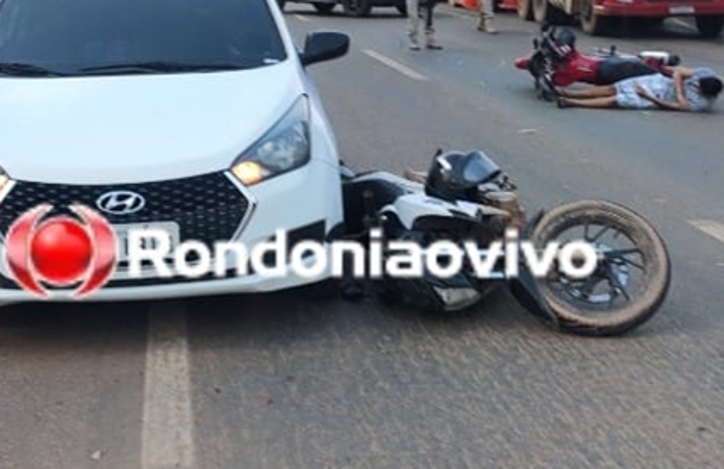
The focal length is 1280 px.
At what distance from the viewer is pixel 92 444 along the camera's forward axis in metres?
4.39

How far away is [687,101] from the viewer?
40.0ft

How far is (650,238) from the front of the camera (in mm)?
5441

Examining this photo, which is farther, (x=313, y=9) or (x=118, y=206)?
(x=313, y=9)

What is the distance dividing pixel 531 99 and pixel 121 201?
870 centimetres

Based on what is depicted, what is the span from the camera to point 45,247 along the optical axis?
197 inches

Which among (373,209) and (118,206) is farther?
(373,209)

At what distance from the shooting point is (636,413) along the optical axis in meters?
4.54

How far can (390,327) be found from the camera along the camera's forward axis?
5.59 m

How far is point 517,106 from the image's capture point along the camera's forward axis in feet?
41.4

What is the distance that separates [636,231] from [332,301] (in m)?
1.43

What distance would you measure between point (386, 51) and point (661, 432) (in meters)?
14.8

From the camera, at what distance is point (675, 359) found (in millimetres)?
5103

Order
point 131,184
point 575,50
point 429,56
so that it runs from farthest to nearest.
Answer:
1. point 429,56
2. point 575,50
3. point 131,184

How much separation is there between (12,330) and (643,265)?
272 cm

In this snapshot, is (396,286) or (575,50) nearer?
(396,286)

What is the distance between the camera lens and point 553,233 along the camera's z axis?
5.46 metres

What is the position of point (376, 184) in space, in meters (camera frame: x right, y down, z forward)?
(0.07, -0.24, 6.02)

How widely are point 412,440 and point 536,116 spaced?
26.0 feet

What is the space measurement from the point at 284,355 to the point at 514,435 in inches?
47.3

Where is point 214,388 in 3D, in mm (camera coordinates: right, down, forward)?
(-546, 572, 4872)

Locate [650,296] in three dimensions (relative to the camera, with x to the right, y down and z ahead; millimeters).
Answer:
(1222, 264, 5385)

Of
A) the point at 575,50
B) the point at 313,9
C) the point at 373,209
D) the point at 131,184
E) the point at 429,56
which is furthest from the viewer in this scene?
the point at 313,9
